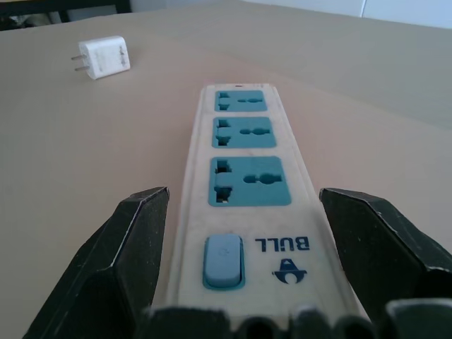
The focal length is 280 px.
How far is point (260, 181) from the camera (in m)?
0.116
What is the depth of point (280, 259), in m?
0.086
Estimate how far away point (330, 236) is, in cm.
9.2
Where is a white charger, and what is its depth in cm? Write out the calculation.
Position in the image: (103, 58)
Edge pixels: (96, 39), (104, 76)
Size in pixels = sqrt((104 - 96)^2 + (76 - 39)^2) = 38 px
Physical size: about 4.0 cm
Depth = focal length * physical size / size in pixels = 280 * 4.0 / 38 = 29.5 cm
